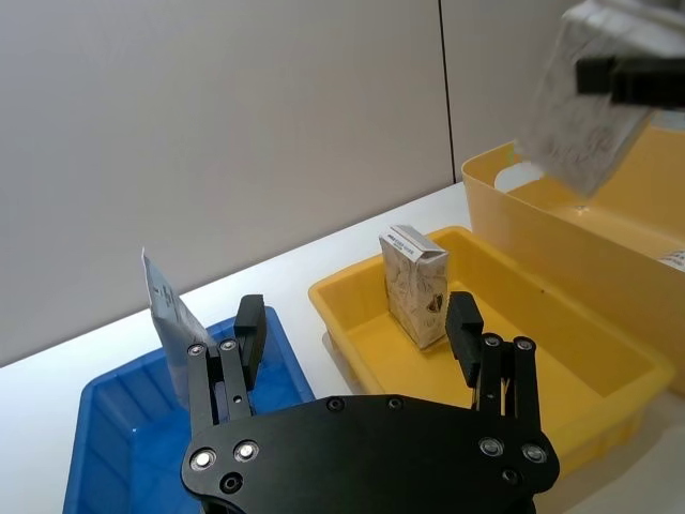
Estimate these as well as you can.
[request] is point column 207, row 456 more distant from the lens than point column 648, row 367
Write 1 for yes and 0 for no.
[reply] 0
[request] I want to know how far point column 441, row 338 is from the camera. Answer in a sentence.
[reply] I'd estimate 0.404m.
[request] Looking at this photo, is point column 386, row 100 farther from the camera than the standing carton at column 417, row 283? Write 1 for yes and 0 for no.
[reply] 1
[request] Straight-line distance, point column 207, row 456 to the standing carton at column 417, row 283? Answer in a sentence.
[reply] They're about 0.247m apart.
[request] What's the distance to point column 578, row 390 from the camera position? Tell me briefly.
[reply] Maybe 0.327m.
